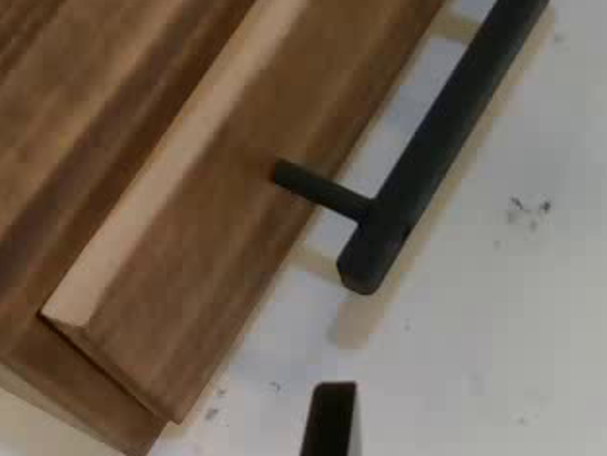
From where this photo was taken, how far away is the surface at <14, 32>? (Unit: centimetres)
39.5 cm.

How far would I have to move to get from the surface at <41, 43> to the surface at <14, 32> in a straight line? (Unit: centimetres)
1.1 cm.

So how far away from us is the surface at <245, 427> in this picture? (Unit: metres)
0.464 m.

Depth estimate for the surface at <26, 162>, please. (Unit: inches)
14.7 in.

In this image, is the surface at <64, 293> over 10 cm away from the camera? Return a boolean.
True

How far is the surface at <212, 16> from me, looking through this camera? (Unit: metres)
0.396 m.

